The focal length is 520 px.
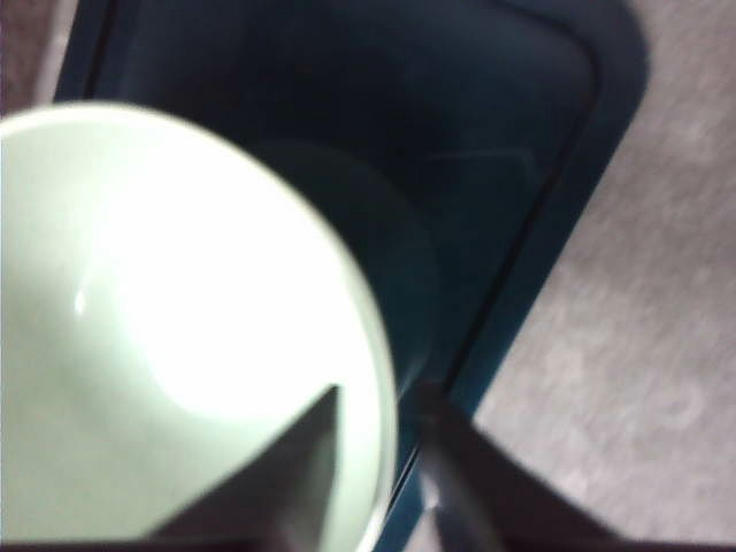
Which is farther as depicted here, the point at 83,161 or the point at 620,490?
the point at 620,490

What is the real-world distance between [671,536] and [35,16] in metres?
0.26

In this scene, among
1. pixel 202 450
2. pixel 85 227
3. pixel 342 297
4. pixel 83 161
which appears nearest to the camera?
pixel 342 297

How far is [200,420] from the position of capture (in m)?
0.17

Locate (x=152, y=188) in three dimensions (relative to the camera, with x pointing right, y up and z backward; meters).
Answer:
(-0.060, 0.023, -0.139)

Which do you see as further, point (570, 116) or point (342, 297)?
point (570, 116)

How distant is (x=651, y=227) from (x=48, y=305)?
0.17 meters

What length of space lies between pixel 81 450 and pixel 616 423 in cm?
16.2

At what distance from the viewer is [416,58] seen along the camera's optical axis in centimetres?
14.4

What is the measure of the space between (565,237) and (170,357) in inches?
4.97

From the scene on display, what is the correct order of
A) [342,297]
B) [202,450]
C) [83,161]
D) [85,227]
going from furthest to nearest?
[202,450], [85,227], [83,161], [342,297]

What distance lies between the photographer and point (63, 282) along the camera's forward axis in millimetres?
156

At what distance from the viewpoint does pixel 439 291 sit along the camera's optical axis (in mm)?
154

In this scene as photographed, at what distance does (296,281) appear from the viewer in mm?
149

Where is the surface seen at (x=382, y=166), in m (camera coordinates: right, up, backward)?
(0.001, 0.032, -0.151)

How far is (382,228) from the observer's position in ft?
0.51

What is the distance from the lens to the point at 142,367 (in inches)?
6.62

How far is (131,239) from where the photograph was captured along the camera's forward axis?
0.15 m

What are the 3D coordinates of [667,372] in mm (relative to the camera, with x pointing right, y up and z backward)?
(83, -28, -150)

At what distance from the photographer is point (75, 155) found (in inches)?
4.86

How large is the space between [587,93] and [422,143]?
0.147 ft

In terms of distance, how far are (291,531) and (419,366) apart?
0.09 m

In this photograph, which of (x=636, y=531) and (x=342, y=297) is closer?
(x=342, y=297)
